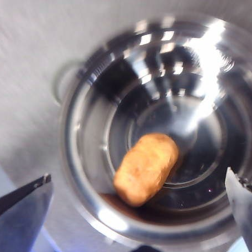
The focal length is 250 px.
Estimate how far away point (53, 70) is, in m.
0.467
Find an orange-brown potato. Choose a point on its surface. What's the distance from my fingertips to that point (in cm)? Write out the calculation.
Where the fingertips would meet: pixel (141, 181), depth ~ 13.4 cm
Orange-brown potato: pixel (146, 168), depth ~ 27.8 cm
Forward = object depth - fingertip depth = 27.8 - 13.4 = 14.4 cm
Right of the fingertips ~ 0.5 cm
Down from the fingertips ~ 1.4 cm
Straight-line distance = sqrt(forward**2 + right**2 + down**2) = sqrt(14.4**2 + 0.5**2 + 1.4**2) = 14.5 cm
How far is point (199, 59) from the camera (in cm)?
27.7
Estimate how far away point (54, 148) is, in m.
0.429
